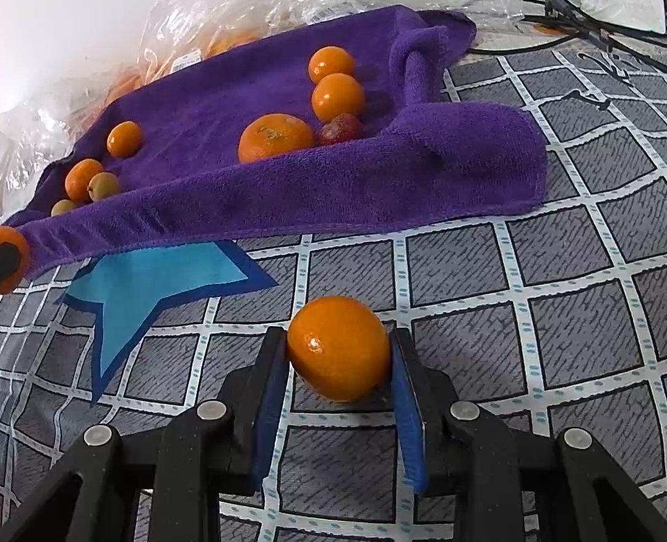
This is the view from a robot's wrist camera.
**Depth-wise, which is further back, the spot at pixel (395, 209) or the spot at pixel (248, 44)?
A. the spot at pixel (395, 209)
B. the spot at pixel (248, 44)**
B. the spot at pixel (248, 44)

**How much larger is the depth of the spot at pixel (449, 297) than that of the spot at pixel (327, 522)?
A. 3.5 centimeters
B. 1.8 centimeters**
A. 3.5 centimeters

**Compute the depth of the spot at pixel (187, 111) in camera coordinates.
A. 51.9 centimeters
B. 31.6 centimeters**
B. 31.6 centimeters

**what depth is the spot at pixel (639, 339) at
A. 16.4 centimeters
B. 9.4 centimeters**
B. 9.4 centimeters

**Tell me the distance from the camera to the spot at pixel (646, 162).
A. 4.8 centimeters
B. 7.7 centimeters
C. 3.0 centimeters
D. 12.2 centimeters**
D. 12.2 centimeters

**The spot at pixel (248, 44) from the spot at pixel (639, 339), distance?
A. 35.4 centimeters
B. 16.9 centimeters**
A. 35.4 centimeters

